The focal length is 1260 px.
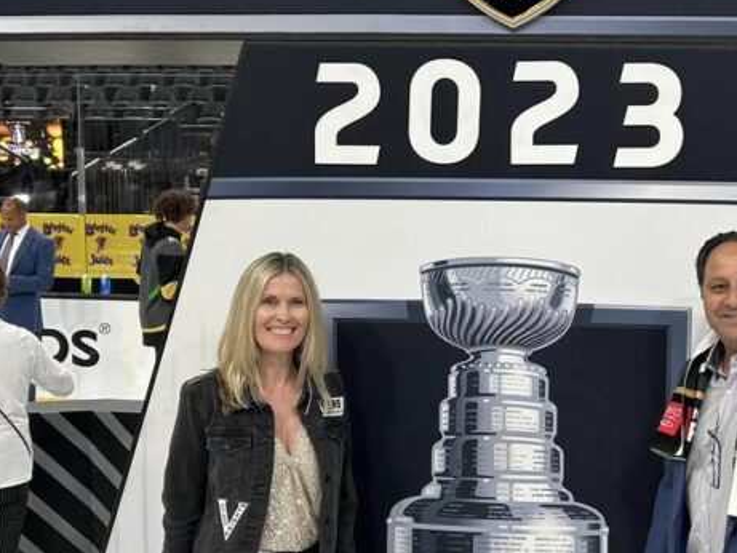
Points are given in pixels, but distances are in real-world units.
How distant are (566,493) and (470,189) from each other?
2.41 feet

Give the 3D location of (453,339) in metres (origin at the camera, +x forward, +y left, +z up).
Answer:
(2.90, -0.20, -0.15)

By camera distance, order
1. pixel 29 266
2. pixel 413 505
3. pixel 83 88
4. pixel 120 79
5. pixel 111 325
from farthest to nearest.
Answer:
pixel 120 79, pixel 83 88, pixel 111 325, pixel 29 266, pixel 413 505

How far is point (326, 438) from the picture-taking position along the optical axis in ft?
8.50

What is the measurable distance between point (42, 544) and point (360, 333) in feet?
8.07

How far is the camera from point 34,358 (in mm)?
4084

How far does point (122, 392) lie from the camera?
29.6 ft

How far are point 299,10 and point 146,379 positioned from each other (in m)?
6.35

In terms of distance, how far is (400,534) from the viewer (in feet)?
9.58

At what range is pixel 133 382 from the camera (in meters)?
8.97

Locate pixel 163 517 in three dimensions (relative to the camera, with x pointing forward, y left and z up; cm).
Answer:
(274, 44, -52)

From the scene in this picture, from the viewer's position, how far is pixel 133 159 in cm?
1095

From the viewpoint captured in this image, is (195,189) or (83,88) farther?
(83,88)

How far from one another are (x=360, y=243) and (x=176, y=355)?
0.51 m

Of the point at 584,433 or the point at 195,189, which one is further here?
the point at 195,189

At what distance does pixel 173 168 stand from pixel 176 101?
2.71 meters

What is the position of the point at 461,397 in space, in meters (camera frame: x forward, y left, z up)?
(2.89, -0.21, -0.28)

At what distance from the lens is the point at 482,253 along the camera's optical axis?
2879 mm

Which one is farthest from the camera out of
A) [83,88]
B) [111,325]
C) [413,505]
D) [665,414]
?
[83,88]

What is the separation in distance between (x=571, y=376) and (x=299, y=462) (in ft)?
2.27

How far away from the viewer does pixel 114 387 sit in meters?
9.04

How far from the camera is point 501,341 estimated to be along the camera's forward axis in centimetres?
286

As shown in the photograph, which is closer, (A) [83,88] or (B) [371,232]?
(B) [371,232]
